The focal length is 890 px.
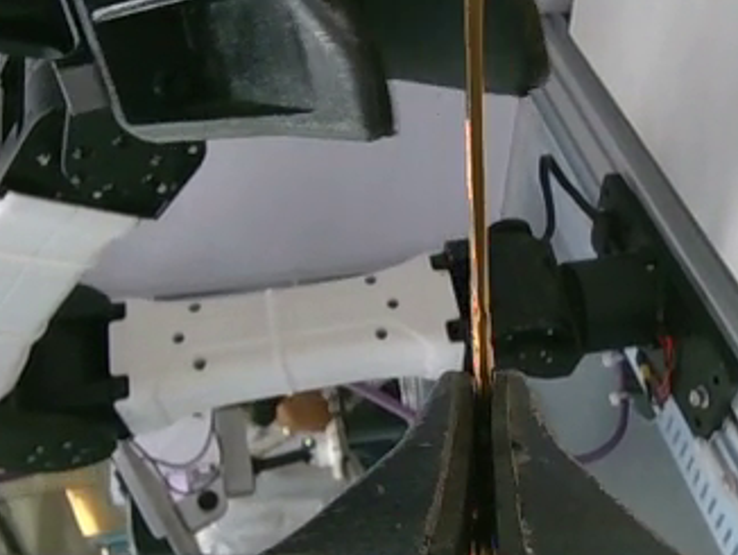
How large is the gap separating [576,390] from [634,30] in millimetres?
329

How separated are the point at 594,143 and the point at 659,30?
0.133 metres

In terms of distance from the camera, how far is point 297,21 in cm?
13.2

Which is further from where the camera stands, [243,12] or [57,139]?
[57,139]

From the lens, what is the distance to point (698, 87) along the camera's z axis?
0.497 metres

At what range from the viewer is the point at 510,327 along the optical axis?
509 millimetres

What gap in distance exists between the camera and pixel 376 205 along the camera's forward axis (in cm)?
88.2

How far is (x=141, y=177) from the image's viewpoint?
32.5 cm

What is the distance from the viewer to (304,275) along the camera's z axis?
927 mm

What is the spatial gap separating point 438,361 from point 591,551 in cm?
44.5

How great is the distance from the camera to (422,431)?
0.114 m

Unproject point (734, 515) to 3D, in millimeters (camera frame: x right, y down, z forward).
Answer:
(219, 144, 508)

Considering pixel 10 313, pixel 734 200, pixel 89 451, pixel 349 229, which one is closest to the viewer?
pixel 10 313

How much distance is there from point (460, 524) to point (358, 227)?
816mm

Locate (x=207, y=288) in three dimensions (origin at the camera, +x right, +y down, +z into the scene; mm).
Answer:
(-157, 11, 919)

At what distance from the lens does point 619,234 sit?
24.22 inches

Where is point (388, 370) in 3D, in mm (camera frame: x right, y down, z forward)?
(13, 54, 526)

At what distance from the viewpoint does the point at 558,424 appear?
2.717 feet

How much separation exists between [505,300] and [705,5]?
20.3cm

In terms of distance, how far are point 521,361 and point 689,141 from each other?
0.553 ft

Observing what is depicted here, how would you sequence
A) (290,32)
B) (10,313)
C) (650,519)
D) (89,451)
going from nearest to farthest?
1. (290,32)
2. (10,313)
3. (89,451)
4. (650,519)

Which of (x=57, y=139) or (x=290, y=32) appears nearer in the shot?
(x=290, y=32)

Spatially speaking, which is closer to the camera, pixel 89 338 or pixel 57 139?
pixel 57 139
